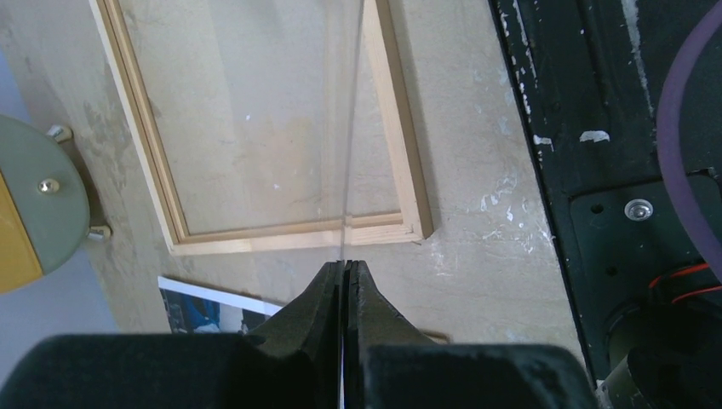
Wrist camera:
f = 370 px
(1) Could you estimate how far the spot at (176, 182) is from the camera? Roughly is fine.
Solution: 43cm.
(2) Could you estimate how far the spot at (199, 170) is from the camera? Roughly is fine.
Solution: 41cm.
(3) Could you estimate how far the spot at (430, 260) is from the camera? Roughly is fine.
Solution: 29cm.
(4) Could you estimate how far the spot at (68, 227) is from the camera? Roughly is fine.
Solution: 49cm.
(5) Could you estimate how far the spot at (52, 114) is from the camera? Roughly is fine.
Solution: 54cm.
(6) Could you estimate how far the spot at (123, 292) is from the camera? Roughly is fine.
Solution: 58cm.
